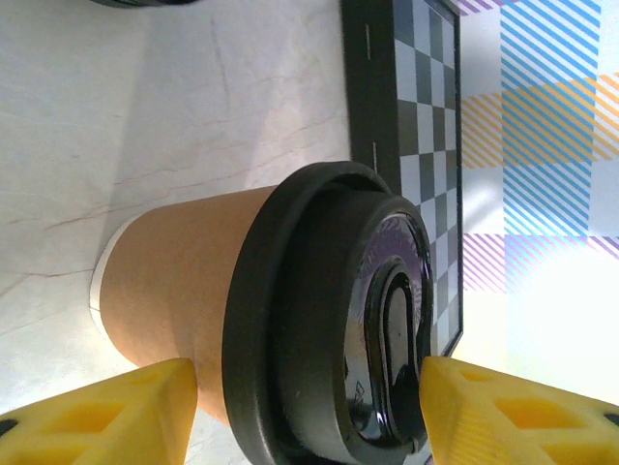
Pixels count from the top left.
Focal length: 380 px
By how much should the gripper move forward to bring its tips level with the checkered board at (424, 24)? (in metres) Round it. 0.28
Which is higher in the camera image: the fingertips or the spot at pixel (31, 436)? the fingertips
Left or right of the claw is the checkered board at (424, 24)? right
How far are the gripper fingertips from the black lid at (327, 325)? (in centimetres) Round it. 2
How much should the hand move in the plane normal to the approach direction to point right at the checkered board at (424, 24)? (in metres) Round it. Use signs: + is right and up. 0.10, 0.09
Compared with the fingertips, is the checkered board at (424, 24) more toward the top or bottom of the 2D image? top
